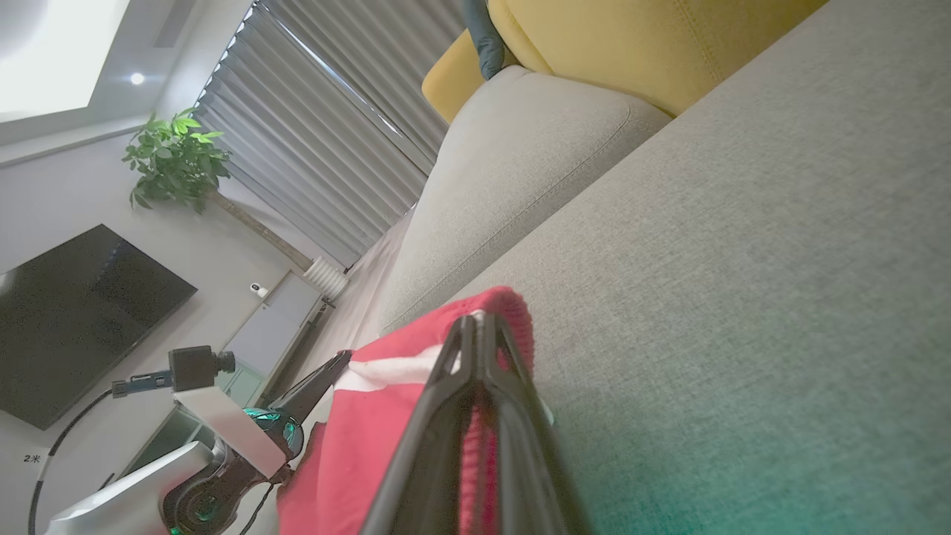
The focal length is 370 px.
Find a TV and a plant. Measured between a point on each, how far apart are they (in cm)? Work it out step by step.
TV: at (75, 320), depth ≈ 194.9 cm
Plant: at (174, 157), depth ≈ 274.3 cm
Gap in the image plane ≈ 121.3 cm
Depth gap = 274.3 - 194.9 = 79.4 cm
Distance = sqrt(gap in the image plane^2 + depth gap^2) = sqrt(121.3^2 + 79.4^2) = 145.0 cm
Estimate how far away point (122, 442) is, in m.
1.881
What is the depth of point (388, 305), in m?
0.628
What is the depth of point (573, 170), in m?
0.466
